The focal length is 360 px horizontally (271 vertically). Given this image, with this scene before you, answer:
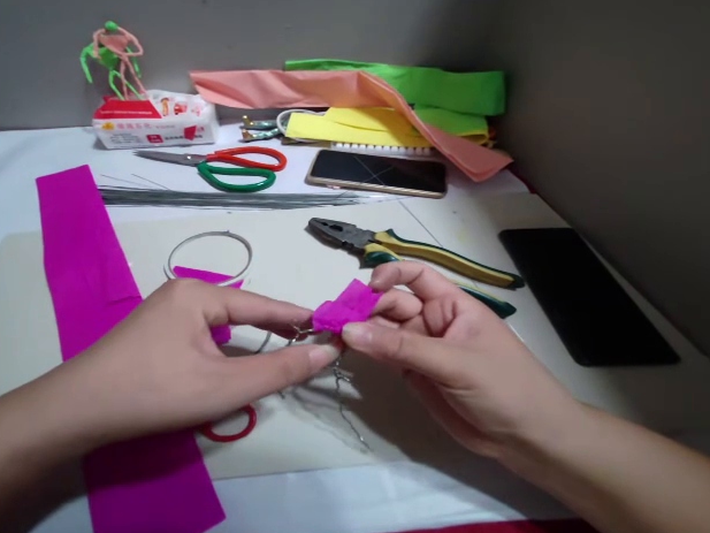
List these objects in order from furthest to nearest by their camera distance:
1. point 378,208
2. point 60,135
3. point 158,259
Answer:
1. point 60,135
2. point 378,208
3. point 158,259

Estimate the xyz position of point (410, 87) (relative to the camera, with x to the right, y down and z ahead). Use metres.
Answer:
(0.087, -0.356, 0.509)

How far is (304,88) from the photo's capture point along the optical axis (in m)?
0.47

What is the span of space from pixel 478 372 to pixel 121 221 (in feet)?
1.22

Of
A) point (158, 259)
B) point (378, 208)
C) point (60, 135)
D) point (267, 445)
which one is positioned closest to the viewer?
point (267, 445)

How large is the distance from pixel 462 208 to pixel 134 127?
44.6 centimetres

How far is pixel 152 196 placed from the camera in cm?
39.1

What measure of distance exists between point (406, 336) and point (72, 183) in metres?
0.47

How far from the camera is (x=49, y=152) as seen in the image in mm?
431

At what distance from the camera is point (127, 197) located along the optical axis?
385 mm

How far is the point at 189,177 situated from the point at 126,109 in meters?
0.16

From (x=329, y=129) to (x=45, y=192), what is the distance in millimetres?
396

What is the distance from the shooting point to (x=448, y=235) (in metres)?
0.39

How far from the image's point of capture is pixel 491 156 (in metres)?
0.44

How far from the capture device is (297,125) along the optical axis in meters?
0.47

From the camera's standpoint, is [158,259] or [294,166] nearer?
[158,259]

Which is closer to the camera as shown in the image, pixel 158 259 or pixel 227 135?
pixel 158 259

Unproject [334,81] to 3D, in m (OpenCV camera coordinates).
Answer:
(-0.023, -0.344, 0.457)

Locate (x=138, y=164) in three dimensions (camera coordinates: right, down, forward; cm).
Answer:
(-29.2, -18.0, 42.4)

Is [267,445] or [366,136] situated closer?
[267,445]

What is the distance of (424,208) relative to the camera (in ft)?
1.36

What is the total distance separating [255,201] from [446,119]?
1.018 feet

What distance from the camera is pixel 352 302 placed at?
0.20m
